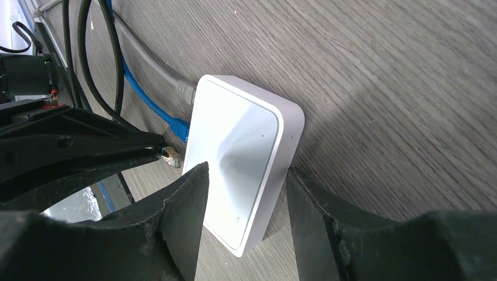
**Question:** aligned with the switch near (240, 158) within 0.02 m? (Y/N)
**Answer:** Y.

